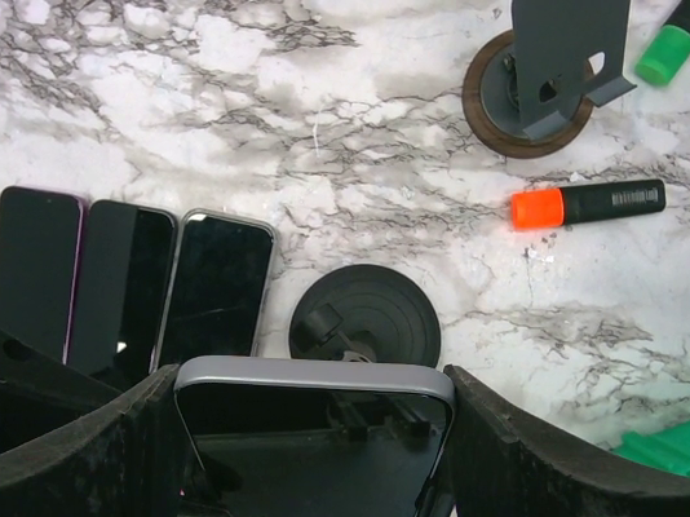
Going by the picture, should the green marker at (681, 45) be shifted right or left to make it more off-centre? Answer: right
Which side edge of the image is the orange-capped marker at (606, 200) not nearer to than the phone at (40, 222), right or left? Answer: left
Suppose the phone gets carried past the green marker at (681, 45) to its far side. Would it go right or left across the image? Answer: right
